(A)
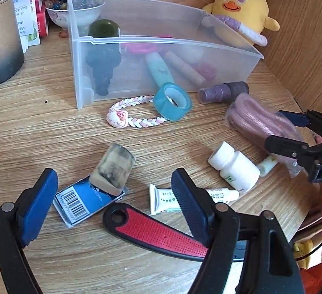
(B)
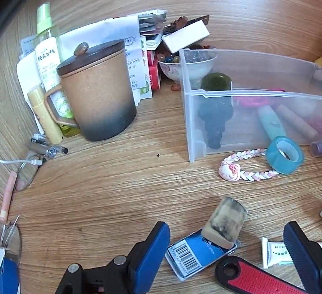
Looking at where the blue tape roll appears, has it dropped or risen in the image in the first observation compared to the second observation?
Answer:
risen
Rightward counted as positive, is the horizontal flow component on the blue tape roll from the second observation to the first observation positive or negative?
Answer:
negative
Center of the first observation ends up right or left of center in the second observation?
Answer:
right
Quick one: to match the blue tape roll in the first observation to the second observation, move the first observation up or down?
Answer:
down
